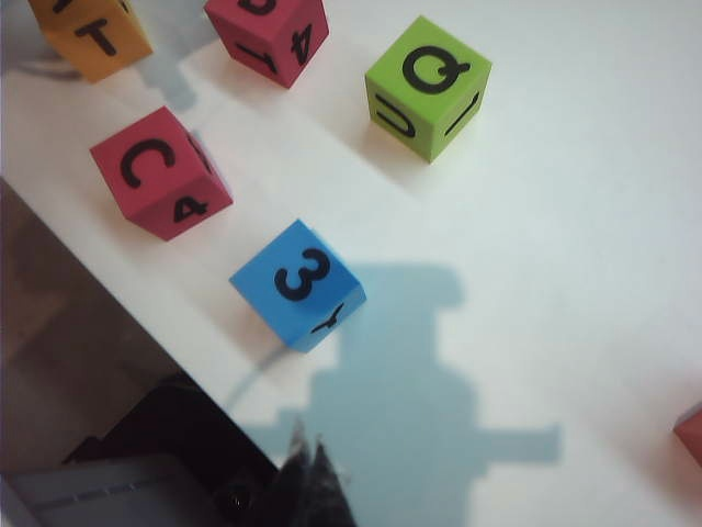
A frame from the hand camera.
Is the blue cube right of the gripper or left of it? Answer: Left
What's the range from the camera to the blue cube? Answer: 26.0 cm
